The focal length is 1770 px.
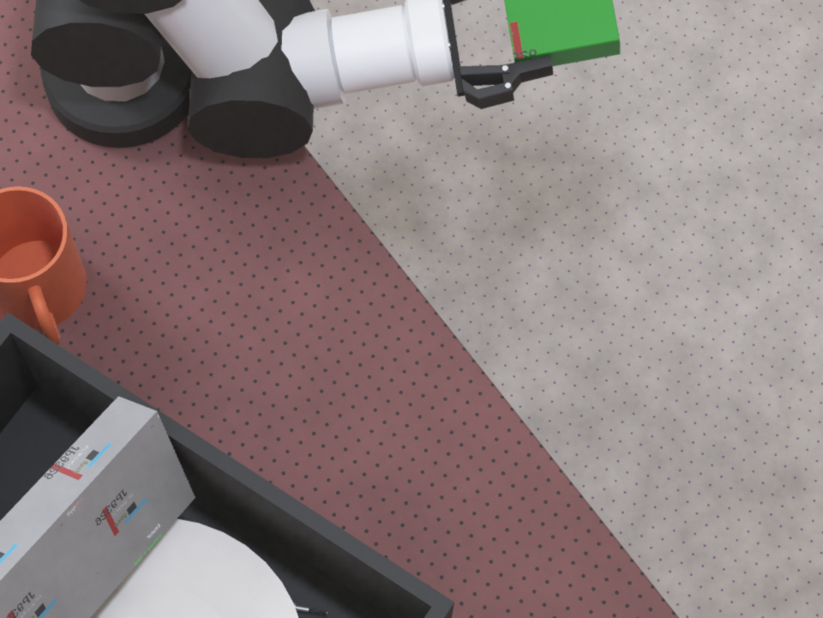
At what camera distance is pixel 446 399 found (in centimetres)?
144.4

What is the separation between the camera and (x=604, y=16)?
1.424 m

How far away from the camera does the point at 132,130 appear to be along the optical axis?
4.905 feet

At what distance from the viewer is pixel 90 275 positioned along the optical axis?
1479mm

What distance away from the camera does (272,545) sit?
4.569 feet

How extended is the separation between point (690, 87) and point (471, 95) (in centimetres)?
100.8

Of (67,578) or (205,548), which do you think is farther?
(205,548)

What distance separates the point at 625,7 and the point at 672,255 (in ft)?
1.218

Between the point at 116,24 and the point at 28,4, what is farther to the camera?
the point at 28,4

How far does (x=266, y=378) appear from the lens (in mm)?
1448

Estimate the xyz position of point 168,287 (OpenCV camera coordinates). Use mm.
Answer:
(-202, -18, 1476)

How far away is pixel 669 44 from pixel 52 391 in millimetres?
1235

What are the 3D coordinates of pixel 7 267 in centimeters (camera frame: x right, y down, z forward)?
(-33.6, -3.5, 147.6)

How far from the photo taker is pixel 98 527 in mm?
1258

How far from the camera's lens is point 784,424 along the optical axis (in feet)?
7.206

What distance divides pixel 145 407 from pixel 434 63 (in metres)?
0.370

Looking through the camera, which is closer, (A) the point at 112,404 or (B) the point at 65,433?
(A) the point at 112,404
